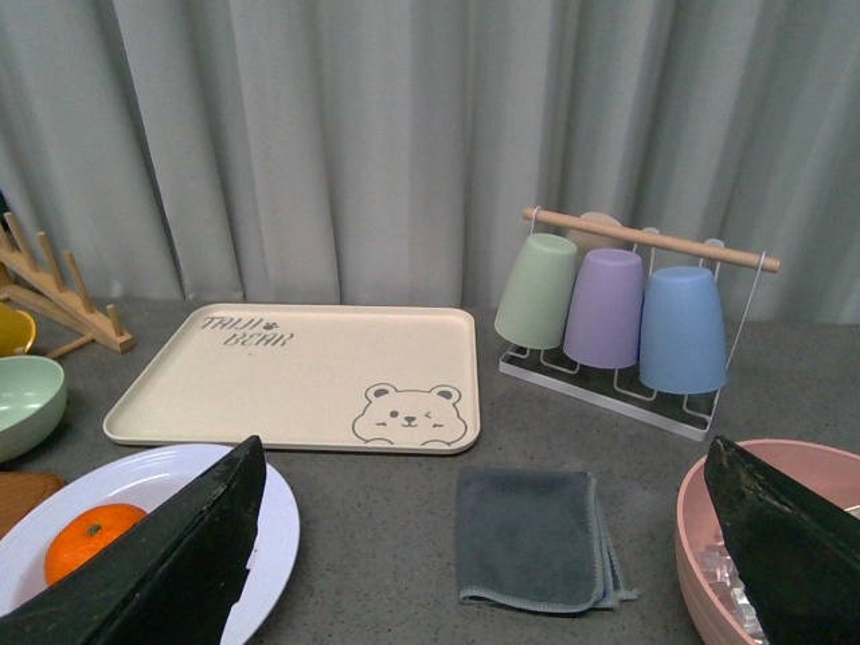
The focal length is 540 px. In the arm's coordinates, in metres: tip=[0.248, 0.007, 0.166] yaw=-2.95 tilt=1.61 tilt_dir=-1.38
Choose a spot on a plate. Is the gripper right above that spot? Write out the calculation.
Plate: pixel (277, 531)
Spot straight below the gripper: below the picture
Gap right in the picture: about -0.131 m
Gap up in the picture: about 0.207 m
Picture right, in the arm's axes = (cos(yaw), sin(yaw)) = (cos(-2.95), sin(-2.95)) = (-0.982, -0.190)
Picture up, in the arm's axes = (-sin(yaw), cos(yaw)) = (0.190, -0.982)
Move = gap right * picture right + gap up * picture up = -0.131 * (-0.982, -0.190) + 0.207 * (0.190, -0.982) = (0.168, -0.178) m
Goal = tip + move = (0.248, 0.007) + (0.168, -0.178) = (0.416, -0.171) m
Length of the move = sqrt(0.168^2 + (-0.178)^2) = 0.245 m
Lined up (within 0.02 m)? 0.245 >= 0.02, so no
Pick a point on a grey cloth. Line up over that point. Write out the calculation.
Grey cloth: pixel (530, 534)
Spot straight below the gripper: below the picture
Gap right in the picture: about 0.065 m
Gap up in the picture: about 0.225 m
Picture right, in the arm's axes = (cos(yaw), sin(yaw)) = (cos(-2.95), sin(-2.95)) = (-0.982, -0.190)
Picture up, in the arm's axes = (-sin(yaw), cos(yaw)) = (0.190, -0.982)
Move = gap right * picture right + gap up * picture up = 0.065 * (-0.982, -0.190) + 0.225 * (0.190, -0.982) = (-0.021, -0.233) m
Goal = tip + move = (0.248, 0.007) + (-0.021, -0.233) = (0.227, -0.226) m
Length of the move = sqrt((-0.021)^2 + (-0.233)^2) = 0.234 m
Lined up before moving (within 0.02 m)? 0.234 >= 0.02, so no
